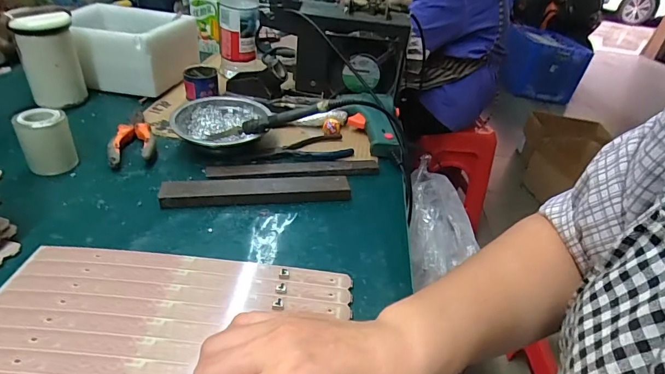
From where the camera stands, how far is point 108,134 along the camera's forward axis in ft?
1.740

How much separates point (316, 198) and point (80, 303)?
0.813ft

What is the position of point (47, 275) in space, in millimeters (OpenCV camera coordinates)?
(-241, 75, 342)

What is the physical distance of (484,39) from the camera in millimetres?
1250

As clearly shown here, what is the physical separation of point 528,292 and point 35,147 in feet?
1.662

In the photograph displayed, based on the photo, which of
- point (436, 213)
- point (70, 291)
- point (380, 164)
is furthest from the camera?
point (436, 213)

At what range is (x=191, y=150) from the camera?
20.48 inches

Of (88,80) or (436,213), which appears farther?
(436,213)

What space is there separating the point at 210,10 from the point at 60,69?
0.328 m

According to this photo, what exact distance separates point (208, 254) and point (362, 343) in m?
0.198

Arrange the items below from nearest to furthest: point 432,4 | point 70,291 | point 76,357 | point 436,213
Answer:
point 76,357 < point 70,291 < point 436,213 < point 432,4

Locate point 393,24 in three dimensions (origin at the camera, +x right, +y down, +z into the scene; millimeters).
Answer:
(101, -268, 668)

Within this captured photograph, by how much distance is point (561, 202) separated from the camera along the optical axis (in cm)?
34.2

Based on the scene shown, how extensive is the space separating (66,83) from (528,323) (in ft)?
2.074

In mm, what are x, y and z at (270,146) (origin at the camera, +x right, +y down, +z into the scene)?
(-85, -55, 553)

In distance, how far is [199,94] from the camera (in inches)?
24.62

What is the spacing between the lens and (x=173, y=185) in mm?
442

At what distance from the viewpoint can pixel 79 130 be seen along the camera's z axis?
542 mm

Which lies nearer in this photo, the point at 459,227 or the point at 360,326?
the point at 360,326

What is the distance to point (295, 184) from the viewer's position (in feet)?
1.544

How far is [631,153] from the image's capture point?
27.4 cm

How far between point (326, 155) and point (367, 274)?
0.675 ft

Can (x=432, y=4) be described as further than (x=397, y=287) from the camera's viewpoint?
Yes
